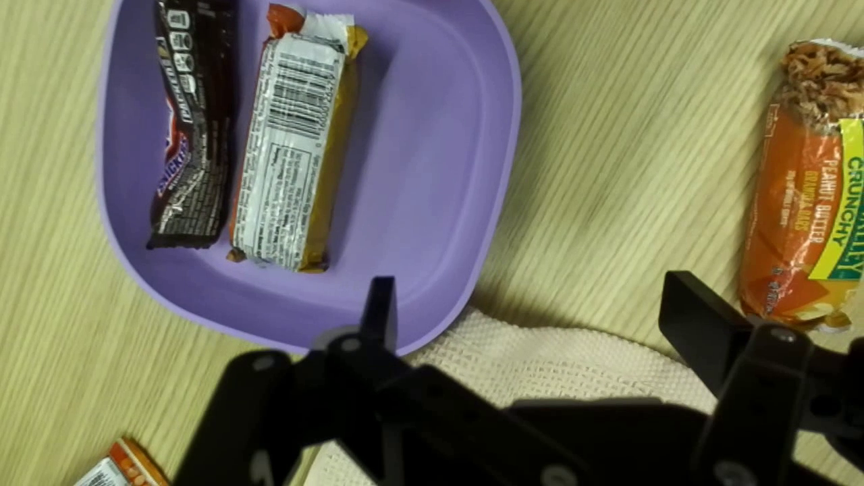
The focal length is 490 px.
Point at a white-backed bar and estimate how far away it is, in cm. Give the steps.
Pixel: (289, 148)
Edge pixels: (248, 130), (344, 147)
Size in the image = sqrt((344 - 248)^2 + (147 - 130)^2) = 97 px
True size: about 4.2 cm
Distance from the camera = focal length * true size / size in the image = 490 * 4.2 / 97 = 21.2 cm
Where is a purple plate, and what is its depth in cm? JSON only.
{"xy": [433, 169], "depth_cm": 24.0}
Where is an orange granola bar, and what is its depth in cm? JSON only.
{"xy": [802, 217], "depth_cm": 20.3}
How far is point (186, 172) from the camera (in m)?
0.223
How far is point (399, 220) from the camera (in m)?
0.247
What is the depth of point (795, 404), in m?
0.082
